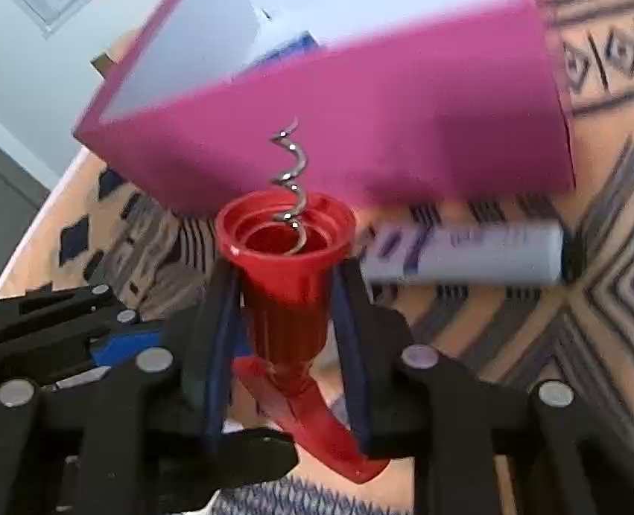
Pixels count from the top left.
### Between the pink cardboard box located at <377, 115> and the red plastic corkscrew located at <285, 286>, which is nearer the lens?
red plastic corkscrew

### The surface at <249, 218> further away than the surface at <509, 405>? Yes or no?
yes

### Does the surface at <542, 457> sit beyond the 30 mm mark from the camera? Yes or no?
yes

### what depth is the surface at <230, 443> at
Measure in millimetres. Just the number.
100

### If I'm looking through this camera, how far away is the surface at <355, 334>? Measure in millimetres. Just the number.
94

